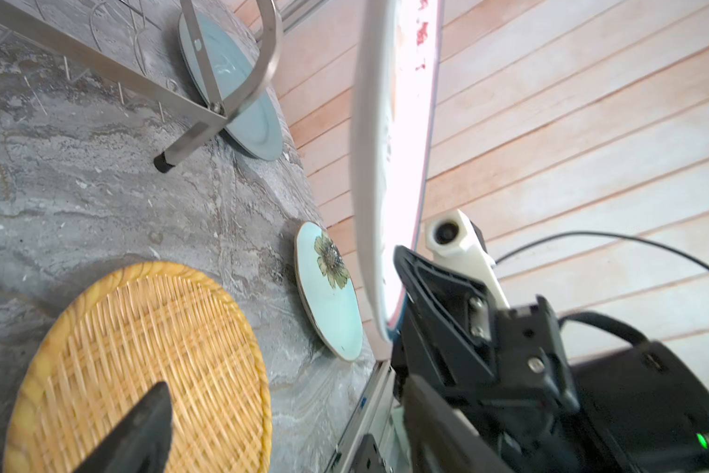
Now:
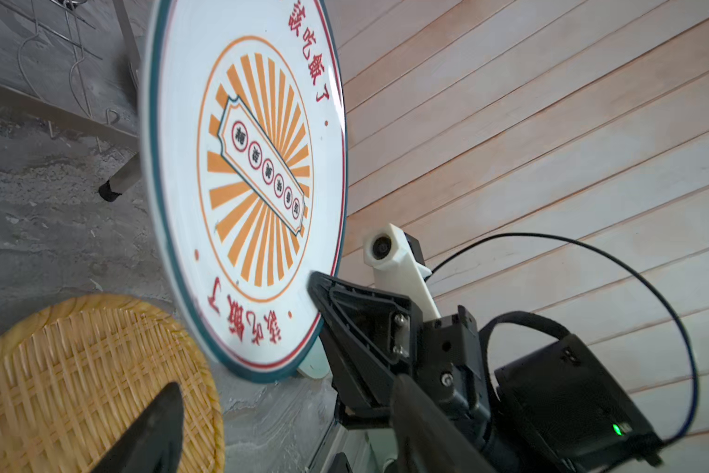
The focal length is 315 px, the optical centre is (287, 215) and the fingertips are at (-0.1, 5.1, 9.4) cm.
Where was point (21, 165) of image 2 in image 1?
[87, 132]
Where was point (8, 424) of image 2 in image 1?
[90, 376]
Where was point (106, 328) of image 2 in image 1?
[167, 295]
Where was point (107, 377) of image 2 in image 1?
[168, 341]
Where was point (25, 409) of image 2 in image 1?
[102, 364]
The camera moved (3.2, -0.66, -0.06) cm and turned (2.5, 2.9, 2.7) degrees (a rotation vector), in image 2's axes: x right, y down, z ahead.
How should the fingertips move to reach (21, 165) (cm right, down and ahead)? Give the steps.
In image 1: (87, 132)
Lens distortion: small
With the camera's turn undone = (87, 132) rotated by (-2.5, -2.9, -2.7) degrees = (63, 154)
Parallax in x = 63 - 21 = 42 px
Pixels from centre = 63 - 287 = -224 px
Depth = (focal length * move right - pixels from centre * move ahead) / parallax = (315 * 3.2 - (-224) * (-0.06)) / 42 = (1008 - 13.44) / 42 = 994.56 / 42 = 23.7 cm
Right of the camera ≈ -20.0 cm
Down from the camera ≈ -3.6 cm
From the fingertips = (right, down, depth) - fingertips = (-20.0, -3.6, 23.7) - (-0.1, 5.1, 9.4) = (-19.9, -8.7, 14.3) cm
Is that point where the fingertips would close? no
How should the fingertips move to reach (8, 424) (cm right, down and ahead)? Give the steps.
In image 1: (90, 376)
Lens distortion: small
With the camera's turn undone = (90, 376) rotated by (-2.5, -2.9, -2.7) degrees = (70, 410)
Parallax in x = 70 - 8 = 62 px
Pixels from centre = 70 - 287 = -217 px
Depth = (focal length * move right - pixels from centre * move ahead) / parallax = (315 * 3.2 - (-217) * (-0.06)) / 62 = (1008 - 13.02) / 62 = 994.98 / 62 = 16.0 cm
Right of the camera ≈ -14.2 cm
Down from the camera ≈ 9.9 cm
From the fingertips = (right, down, depth) - fingertips = (-14.2, 9.9, 16.0) - (-0.1, 5.1, 9.4) = (-14.1, 4.8, 6.6) cm
Is that point where the fingertips would close? no
